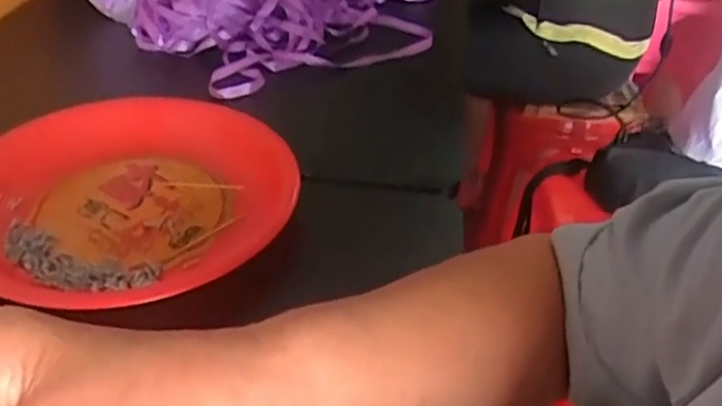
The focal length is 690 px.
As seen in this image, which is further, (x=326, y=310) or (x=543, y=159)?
(x=543, y=159)

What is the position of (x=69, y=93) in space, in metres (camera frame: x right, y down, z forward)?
(-0.351, -0.132, 0.834)

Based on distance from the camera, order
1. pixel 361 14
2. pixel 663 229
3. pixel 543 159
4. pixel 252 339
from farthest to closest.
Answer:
pixel 543 159 > pixel 361 14 > pixel 663 229 > pixel 252 339

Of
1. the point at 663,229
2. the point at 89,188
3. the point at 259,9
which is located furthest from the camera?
the point at 259,9

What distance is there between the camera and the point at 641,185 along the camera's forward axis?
3.166ft

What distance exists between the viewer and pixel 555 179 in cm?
104.2

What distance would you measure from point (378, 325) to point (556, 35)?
1.037 meters

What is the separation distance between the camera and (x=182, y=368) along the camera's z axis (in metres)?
0.215

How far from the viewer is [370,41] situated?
74.2 cm

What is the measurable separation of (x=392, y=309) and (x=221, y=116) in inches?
11.76

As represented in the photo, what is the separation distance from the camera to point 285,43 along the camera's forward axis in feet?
2.275

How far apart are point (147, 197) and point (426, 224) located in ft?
0.696

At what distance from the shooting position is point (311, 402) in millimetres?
249

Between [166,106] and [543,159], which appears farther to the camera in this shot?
[543,159]

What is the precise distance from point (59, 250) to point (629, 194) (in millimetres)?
787

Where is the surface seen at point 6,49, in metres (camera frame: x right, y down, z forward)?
(-0.417, -0.181, 0.816)

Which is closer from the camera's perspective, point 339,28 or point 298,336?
point 298,336

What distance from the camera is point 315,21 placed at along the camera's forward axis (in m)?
0.687

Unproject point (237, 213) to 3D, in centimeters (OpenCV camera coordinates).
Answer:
(-8.7, 0.7, 48.8)

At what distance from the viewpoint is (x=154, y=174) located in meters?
0.514

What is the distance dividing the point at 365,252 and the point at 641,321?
0.309 meters

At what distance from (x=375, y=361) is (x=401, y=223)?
0.284m

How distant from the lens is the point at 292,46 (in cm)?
69.2
